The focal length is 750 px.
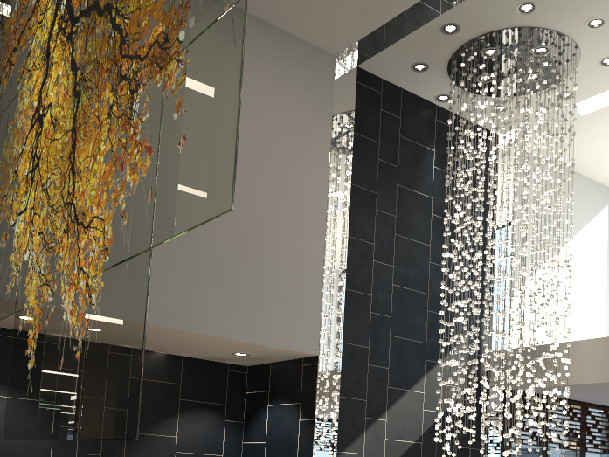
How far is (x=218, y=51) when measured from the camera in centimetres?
216

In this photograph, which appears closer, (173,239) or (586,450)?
(173,239)

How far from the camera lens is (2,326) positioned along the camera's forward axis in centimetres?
685

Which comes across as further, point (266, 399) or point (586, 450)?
point (586, 450)

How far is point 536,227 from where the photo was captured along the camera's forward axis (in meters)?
7.35

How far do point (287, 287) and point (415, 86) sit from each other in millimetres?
2933

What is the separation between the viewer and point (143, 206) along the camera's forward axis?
7.75 feet

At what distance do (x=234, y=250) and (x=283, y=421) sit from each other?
74.6 inches

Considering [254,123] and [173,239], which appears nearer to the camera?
[173,239]

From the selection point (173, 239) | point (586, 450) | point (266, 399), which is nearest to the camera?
point (173, 239)

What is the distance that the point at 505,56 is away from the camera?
26.8ft

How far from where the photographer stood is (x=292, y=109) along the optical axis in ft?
26.0

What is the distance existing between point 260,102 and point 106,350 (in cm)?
552

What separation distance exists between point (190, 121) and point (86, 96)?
96 cm

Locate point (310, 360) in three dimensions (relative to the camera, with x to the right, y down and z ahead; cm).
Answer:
(7, 131, 751)

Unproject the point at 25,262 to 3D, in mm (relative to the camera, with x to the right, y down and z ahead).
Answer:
(-1208, 144, 3290)

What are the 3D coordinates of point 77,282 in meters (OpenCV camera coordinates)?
(-0.82, 0.19, 2.72)

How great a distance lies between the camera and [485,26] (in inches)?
309

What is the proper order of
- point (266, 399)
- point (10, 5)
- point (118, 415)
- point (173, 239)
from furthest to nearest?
point (266, 399) > point (173, 239) > point (10, 5) > point (118, 415)

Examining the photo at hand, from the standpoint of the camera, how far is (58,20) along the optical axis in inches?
138

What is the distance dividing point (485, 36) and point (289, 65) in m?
1.91

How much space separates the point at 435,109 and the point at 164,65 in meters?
7.13

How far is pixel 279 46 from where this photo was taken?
7.98m
